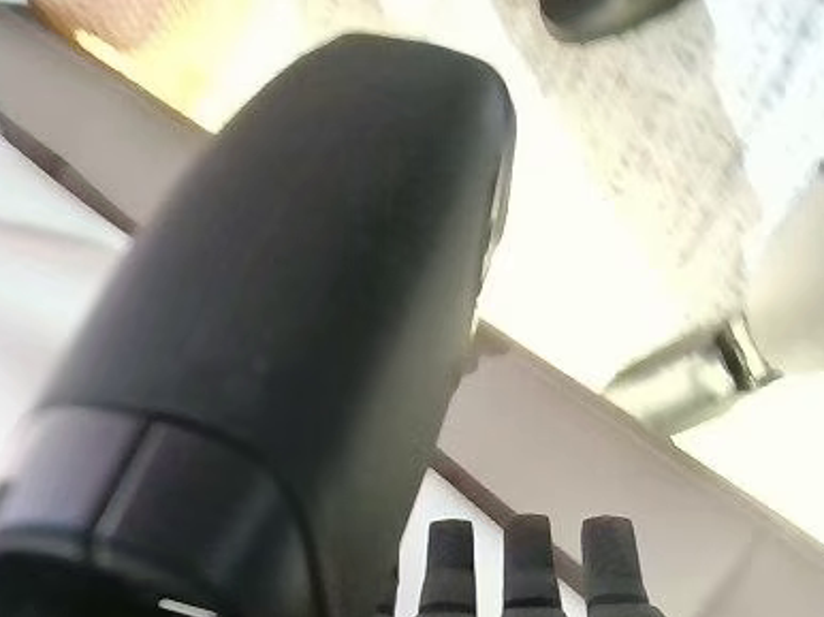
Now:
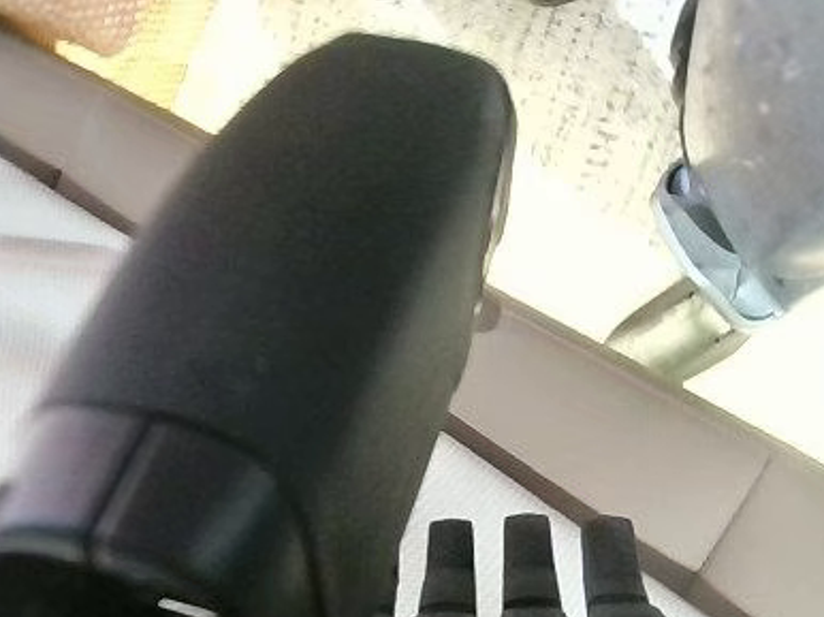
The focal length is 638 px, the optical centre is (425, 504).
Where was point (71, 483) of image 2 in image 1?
on the gripper
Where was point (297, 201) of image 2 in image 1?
on the gripper
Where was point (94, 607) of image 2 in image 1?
on the gripper
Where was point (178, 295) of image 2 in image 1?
on the gripper
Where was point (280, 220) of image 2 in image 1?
on the gripper
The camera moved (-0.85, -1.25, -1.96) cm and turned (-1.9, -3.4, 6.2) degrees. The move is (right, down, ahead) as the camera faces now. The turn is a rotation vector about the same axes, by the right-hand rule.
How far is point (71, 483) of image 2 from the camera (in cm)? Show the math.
In image 1: it moves with the camera, so can't triangulate
Depth ≈ 5.2 cm
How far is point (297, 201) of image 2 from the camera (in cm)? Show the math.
In image 1: it moves with the camera, so can't triangulate
Depth ≈ 6.4 cm
